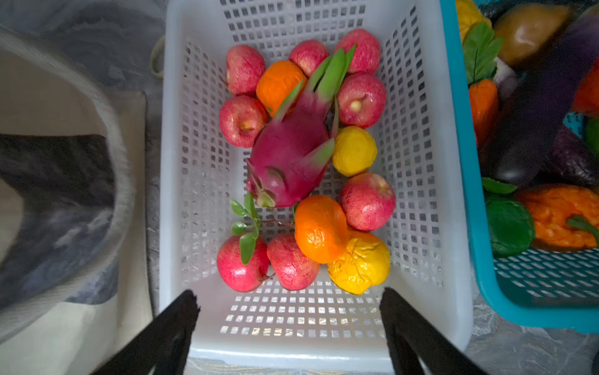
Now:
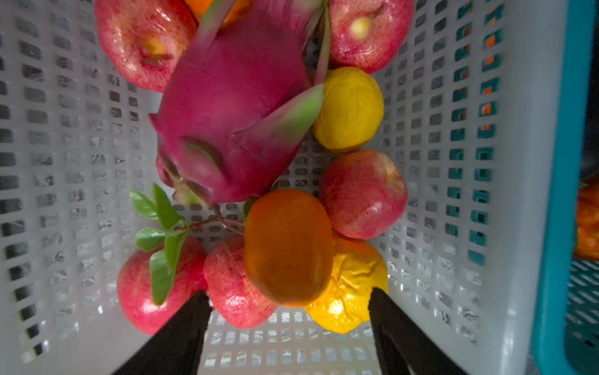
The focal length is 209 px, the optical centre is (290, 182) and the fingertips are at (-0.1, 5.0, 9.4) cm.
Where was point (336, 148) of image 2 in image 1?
[348, 173]
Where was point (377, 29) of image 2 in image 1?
[365, 106]
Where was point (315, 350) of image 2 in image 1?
[341, 307]
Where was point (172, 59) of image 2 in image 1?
[253, 130]
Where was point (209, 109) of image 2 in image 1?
[278, 152]
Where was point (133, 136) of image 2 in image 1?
[226, 172]
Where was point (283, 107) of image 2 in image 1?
[314, 150]
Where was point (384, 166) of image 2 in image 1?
[377, 181]
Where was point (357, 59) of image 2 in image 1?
[356, 121]
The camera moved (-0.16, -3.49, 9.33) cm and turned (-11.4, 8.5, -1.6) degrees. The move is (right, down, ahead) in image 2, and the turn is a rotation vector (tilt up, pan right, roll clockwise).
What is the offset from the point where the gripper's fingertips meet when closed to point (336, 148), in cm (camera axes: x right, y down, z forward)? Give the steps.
In image 1: (348, 173)
Lens distortion: small
With the camera's turn undone = (348, 173) rotated by (11.4, -8.5, 1.6) degrees = (318, 132)
Disparity in x = 318 - 336 = -18 px
Pixels from centre = 318 - 290 = 28 px
Depth = (focal length × move right - pixels from centre × move ahead) / disparity = (209 × (-0.16) - 28 × 9.33) / (-18) = (-33.44 - 261.24) / (-18) = -294.68 / (-18) = 16.4 cm
Right of the camera ≈ 3.6 cm
Down from the camera ≈ -2.5 cm
From the fingertips = (right, down, depth) - fingertips = (3.6, -2.5, 16.4) - (-0.1, 5.0, 9.4) = (3.7, -7.5, 7.0) cm
Between the fingers? no
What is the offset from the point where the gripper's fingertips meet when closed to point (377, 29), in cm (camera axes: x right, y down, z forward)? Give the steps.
In image 1: (365, 106)
Lens distortion: small
With the camera's turn undone = (365, 106) rotated by (11.4, -8.5, 1.6) degrees = (340, 61)
Disparity in x = 340 - 377 = -37 px
Pixels from centre = 340 - 290 = 50 px
Depth = (focal length × move right - pixels from centre × move ahead) / disparity = (209 × (-0.16) - 50 × 9.33) / (-37) = (-33.44 - 466.5) / (-37) = -499.94 / (-37) = 13.5 cm
Right of the camera ≈ 5.7 cm
Down from the camera ≈ -9.3 cm
From the fingertips = (right, down, depth) - fingertips = (5.7, -9.3, 13.5) - (-0.1, 5.0, 9.4) = (5.8, -14.3, 4.1) cm
Between the fingers? no
